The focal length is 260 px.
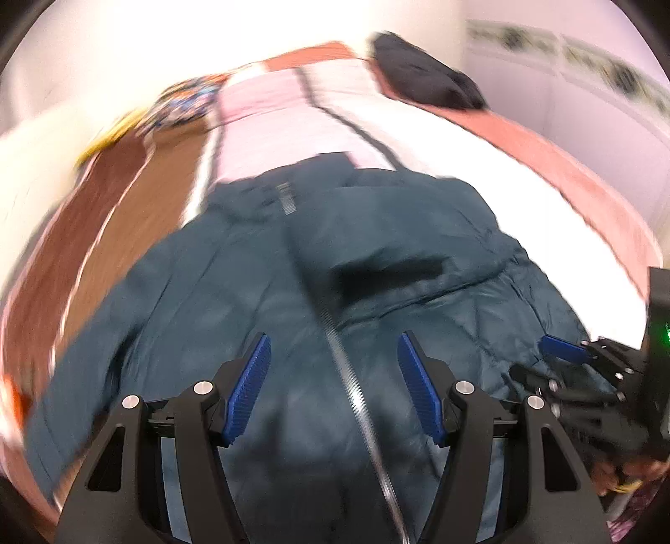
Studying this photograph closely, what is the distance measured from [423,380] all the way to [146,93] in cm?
167.1

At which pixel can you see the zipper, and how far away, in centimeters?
(356, 398), 18.1 centimeters

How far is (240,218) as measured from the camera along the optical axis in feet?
1.136

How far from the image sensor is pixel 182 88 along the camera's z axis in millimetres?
821

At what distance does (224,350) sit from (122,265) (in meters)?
0.400

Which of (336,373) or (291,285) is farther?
(291,285)

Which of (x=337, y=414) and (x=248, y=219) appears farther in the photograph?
(x=248, y=219)

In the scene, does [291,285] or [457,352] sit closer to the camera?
[457,352]

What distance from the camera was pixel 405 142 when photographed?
571mm

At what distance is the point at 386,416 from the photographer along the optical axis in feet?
0.561

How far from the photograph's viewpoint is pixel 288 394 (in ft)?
0.609

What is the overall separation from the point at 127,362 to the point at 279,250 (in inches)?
8.90

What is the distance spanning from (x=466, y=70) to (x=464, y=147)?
1541 millimetres

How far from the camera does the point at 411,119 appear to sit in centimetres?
69.8

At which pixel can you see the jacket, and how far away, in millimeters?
(251, 272), 280 millimeters

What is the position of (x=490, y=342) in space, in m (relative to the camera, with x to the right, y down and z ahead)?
(0.144, 0.061, 0.197)

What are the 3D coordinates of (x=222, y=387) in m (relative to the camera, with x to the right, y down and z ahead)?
(-0.037, 0.038, 0.076)

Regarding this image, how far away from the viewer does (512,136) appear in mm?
628

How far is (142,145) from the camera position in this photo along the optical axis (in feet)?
2.695
